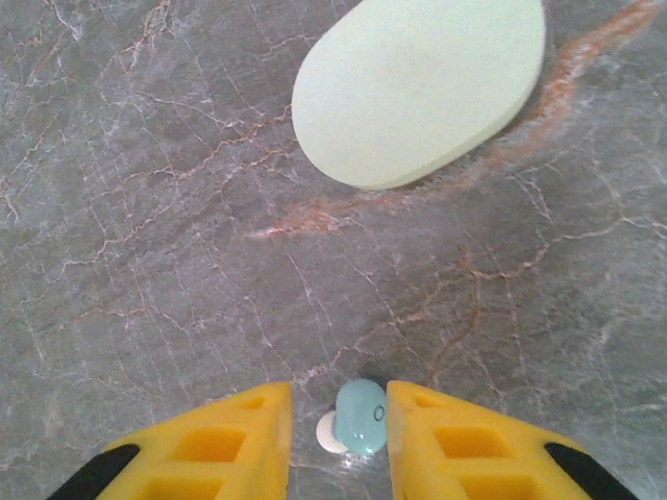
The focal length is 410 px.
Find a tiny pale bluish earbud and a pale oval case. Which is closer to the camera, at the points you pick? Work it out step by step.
Tiny pale bluish earbud: pixel (355, 427), depth ~ 11.6 cm
Pale oval case: pixel (411, 82), depth ~ 9.0 cm
Depths: 9.0 < 11.6
Answer: pale oval case
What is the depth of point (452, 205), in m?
0.112
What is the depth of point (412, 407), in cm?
7.5
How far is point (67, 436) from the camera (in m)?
0.187
